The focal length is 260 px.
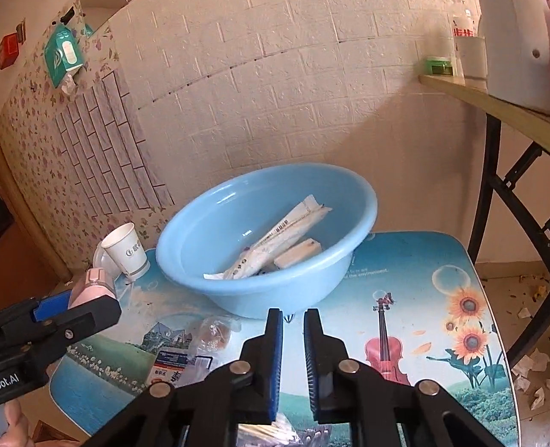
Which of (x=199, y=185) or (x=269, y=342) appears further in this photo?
(x=199, y=185)

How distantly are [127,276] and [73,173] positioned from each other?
3.514ft

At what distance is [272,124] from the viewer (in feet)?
2.336

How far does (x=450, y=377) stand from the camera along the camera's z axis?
0.520ft

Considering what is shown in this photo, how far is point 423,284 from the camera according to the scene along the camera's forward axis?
25.7cm

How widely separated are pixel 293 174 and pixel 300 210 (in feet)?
0.229

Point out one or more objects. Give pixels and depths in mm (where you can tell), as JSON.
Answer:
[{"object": "small clear bag", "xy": [213, 332]}, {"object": "picture-printed table", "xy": [419, 296], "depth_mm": 245}]

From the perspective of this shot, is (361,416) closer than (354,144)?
Yes

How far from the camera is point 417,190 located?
0.695 meters

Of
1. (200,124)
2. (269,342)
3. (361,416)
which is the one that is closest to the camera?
(361,416)

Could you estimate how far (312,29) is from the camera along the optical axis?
1.728ft

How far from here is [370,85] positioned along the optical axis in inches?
22.63

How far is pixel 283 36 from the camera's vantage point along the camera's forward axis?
1.821 ft

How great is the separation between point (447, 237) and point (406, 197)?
0.450 m

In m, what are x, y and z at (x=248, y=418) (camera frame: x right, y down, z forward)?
(-0.009, 0.057, 0.061)

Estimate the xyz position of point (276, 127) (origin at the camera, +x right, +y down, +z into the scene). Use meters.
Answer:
(0.002, -0.276, 0.715)

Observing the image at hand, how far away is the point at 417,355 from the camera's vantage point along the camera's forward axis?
189mm

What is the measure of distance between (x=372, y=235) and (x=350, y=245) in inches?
6.75
